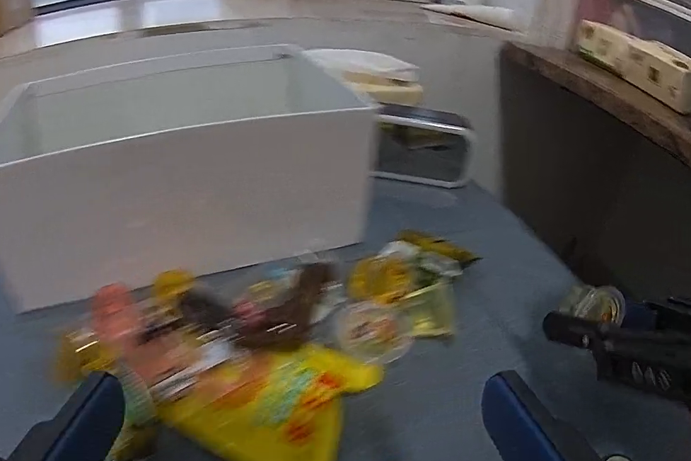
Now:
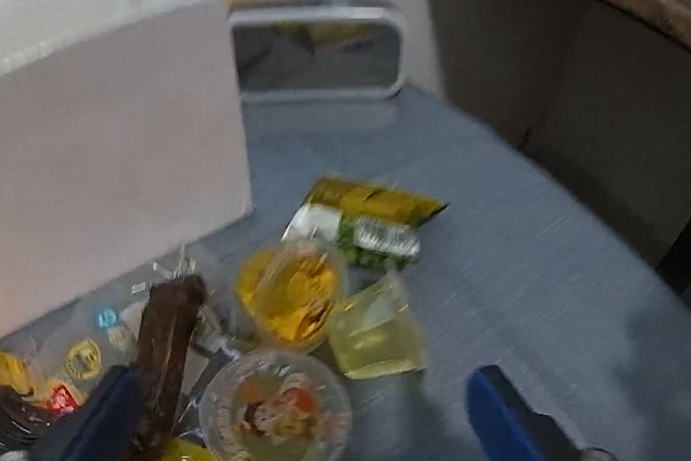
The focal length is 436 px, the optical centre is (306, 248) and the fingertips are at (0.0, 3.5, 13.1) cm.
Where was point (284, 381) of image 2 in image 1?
[377, 317]
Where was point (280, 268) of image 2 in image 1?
[381, 267]
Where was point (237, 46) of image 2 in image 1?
[376, 142]
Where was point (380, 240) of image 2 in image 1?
[438, 266]
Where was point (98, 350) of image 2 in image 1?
[273, 286]
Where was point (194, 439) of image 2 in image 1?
[320, 342]
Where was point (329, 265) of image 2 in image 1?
[408, 272]
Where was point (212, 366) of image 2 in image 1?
[334, 310]
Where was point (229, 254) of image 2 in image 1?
[347, 259]
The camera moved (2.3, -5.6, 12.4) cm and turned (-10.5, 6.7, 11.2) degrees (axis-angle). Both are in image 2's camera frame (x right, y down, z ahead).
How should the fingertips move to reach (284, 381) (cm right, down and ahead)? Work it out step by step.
In image 1: (377, 317)
Lens distortion: small
Corrected for the turn = (377, 317) rotated by (10.5, -6.7, -11.2) degrees = (329, 227)
Shift in y = 227 − 381 = -154 px
Pixels from centre = 227 − 248 = -21 px
Depth = (focal length × move down − pixels from centre × move ahead) / shift = (436 × (-5.6) − (-21) × 12.4) / (-154) = (-2441.6 − (-260.4)) / (-154) = -2181.2 / (-154) = 14.2 cm
Right of the camera ≈ -0.8 cm
Down from the camera ≈ 4.5 cm
From the fingertips = (right, down, depth) − fingertips = (-0.8, 4.5, 14.2) − (0.0, 3.5, 13.1) = (-0.8, 1.0, 1.1) cm
Between the fingers? maybe
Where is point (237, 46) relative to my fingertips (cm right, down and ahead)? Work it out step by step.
In image 1: (376, 142)
Lens distortion: too large to triangulate
Estimated depth ≈ 27.4 cm
Right of the camera ≈ -4.8 cm
Down from the camera ≈ -13.9 cm
From the fingertips = (right, down, depth) − fingertips = (-4.8, -13.9, 27.4) − (0.0, 3.5, 13.1) = (-4.8, -17.4, 14.3) cm
Between the fingers? no
